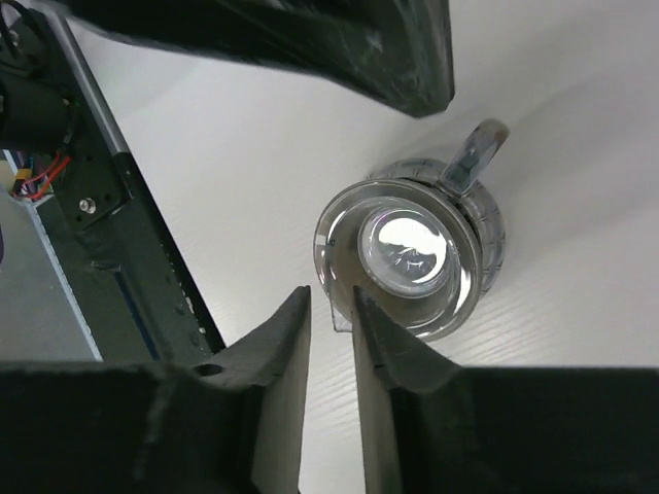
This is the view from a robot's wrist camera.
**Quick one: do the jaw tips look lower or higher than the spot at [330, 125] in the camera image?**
lower

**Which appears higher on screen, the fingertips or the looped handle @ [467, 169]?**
the looped handle @ [467, 169]

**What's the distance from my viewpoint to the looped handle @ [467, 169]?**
20.3 centimetres

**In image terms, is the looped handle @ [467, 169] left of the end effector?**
no

